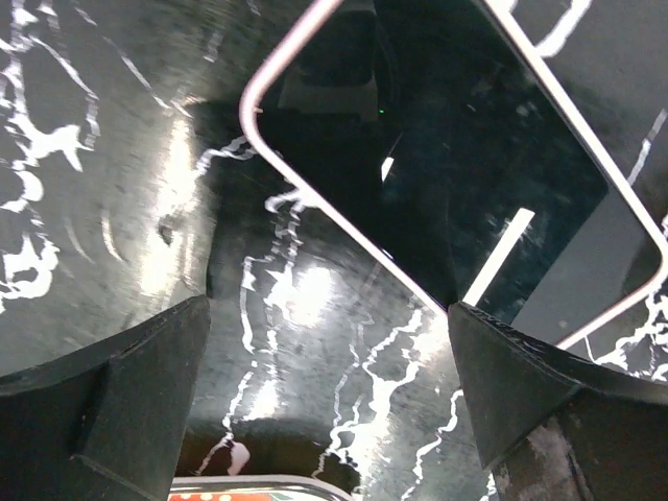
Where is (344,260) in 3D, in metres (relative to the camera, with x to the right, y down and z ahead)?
(0.004, 0.002, 0.153)

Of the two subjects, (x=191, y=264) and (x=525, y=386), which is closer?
(x=525, y=386)

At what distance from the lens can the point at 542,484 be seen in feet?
0.276

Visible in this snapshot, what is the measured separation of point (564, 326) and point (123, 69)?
0.182m

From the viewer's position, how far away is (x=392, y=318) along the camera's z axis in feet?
0.546

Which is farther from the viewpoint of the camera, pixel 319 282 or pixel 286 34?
pixel 319 282

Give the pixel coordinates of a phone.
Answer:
[470,157]

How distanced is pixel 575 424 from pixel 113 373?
0.292 feet

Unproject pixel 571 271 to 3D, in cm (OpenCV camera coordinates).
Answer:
(8.9, 0.7, 15.3)

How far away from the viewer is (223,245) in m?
0.148

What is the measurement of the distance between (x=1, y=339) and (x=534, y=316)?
8.37 inches

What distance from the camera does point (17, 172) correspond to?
13.2 cm

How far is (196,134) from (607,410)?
12.7 centimetres

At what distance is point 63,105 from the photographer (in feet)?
0.405

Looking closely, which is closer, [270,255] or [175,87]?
[175,87]

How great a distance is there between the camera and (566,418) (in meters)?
0.076

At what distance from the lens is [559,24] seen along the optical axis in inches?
4.77

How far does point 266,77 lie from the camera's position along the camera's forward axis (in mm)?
122
